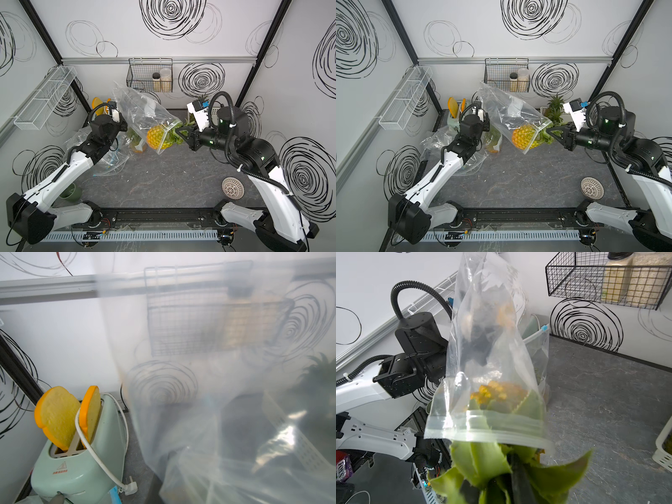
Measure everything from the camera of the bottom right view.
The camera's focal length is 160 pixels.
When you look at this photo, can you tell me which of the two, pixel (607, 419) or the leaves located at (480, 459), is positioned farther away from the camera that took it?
The farther one is pixel (607, 419).
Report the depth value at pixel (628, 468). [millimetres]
I'd say 439 mm.
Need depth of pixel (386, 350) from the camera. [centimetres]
I'd estimate 61.5 cm.
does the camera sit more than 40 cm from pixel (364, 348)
Yes
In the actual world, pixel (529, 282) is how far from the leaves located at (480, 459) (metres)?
They're about 0.828 m apart.
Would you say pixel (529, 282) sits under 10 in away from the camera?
No
